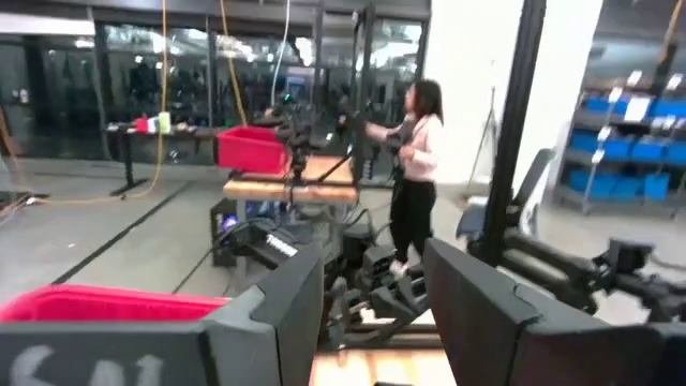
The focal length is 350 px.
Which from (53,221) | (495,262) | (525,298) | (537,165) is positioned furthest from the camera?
(53,221)

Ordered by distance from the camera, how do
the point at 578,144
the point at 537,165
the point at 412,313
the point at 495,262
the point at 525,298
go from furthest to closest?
the point at 578,144 > the point at 537,165 > the point at 495,262 > the point at 412,313 > the point at 525,298

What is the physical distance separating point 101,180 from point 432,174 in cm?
452.4

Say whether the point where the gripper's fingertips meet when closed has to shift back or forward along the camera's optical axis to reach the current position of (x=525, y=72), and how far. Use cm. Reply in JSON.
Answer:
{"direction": "forward", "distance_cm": 55.5}

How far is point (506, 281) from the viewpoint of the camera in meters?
0.074

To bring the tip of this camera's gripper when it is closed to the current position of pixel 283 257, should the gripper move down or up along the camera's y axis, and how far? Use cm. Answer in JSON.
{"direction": "down", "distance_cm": 12.4}

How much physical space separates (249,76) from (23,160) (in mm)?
3492

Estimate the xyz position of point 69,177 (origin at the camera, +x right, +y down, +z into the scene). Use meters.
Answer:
(-3.716, -0.254, 4.612)

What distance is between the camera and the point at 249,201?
2302mm

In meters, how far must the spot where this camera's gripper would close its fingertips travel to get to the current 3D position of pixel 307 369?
0.041

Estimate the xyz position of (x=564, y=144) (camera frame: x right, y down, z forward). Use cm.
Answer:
(313.0, -74.5, 491.5)

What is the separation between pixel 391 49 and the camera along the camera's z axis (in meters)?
4.959

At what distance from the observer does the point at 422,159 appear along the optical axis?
2.109 metres

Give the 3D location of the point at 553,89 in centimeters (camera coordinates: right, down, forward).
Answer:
(261.2, -134.0, 431.0)

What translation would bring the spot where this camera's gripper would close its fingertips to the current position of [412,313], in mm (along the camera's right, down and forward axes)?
(109, 190, 507)

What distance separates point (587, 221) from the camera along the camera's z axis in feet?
15.670

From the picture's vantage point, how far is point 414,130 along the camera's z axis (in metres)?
2.194

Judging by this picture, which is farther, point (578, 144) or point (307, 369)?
point (578, 144)

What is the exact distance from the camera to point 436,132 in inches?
84.14

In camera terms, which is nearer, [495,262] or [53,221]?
[495,262]

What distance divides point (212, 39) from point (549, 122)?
4573 millimetres

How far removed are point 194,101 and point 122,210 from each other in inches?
72.98

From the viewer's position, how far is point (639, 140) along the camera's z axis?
4772 millimetres

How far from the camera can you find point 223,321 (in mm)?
60

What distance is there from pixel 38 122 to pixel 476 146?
20.516 feet

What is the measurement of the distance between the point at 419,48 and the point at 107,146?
466.4 centimetres

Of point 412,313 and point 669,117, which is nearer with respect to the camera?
point 412,313
